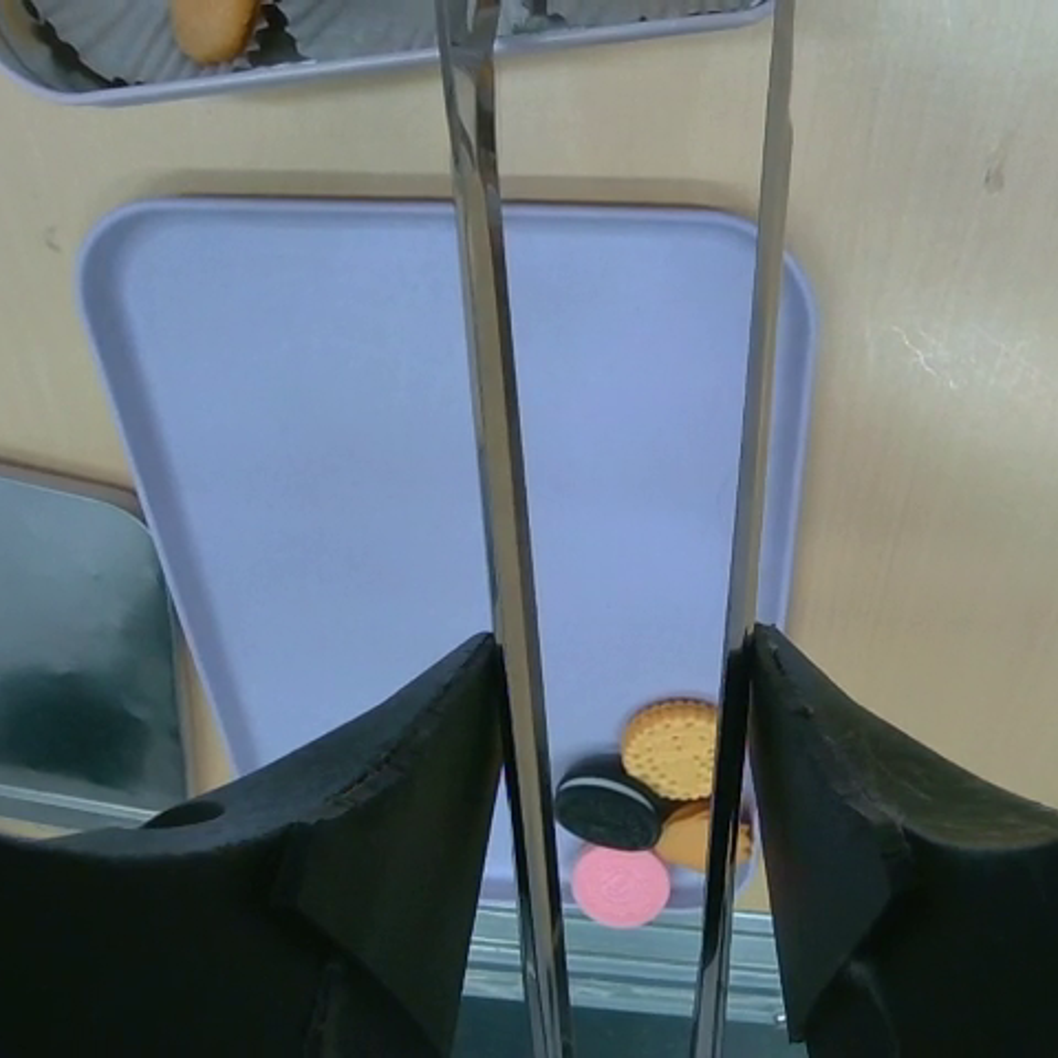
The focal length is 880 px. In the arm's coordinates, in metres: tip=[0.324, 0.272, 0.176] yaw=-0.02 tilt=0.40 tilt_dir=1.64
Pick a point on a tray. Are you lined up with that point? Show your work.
Tray: pixel (283, 340)
Where the gripper would land: (657, 386)
Error right in the picture ≈ -0.118 m
Error up in the picture ≈ 0.016 m
Picture right, in the arm's axes = (cos(yaw), sin(yaw)) = (cos(-0.02), sin(-0.02)) = (1.000, -0.020)
Picture up, in the arm's axes = (-sin(yaw), cos(yaw)) = (0.020, 1.000)
Move = error right × picture right + error up × picture up = -0.118 × (1.000, -0.020) + 0.016 × (0.020, 1.000) = (-0.118, 0.018) m
Target = tip + move = (0.324, 0.272) + (-0.118, 0.018) = (0.206, 0.290) m
Distance to move = √((-0.118)² + 0.018²) = 0.119 m
Lined up (within 0.02 m)? 0.119 ≥ 0.02, so no
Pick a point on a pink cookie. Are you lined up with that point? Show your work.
Pink cookie: pixel (620, 887)
Where the gripper would land: (657, 386)
Error right in the picture ≈ -0.019 m
Error up in the picture ≈ -0.229 m
Picture right, in the arm's axes = (cos(yaw), sin(yaw)) = (cos(-0.02), sin(-0.02)) = (1.000, -0.020)
Picture up, in the arm's axes = (-sin(yaw), cos(yaw)) = (0.020, 1.000)
Move = error right × picture right + error up × picture up = -0.019 × (1.000, -0.020) + (-0.229) × (0.020, 1.000) = (-0.024, -0.229) m
Target = tip + move = (0.324, 0.272) + (-0.024, -0.229) = (0.300, 0.043) m
Distance to move = √((-0.024)² + (-0.229)²) = 0.230 m
Lined up (within 0.02 m)? 0.230 ≥ 0.02, so no
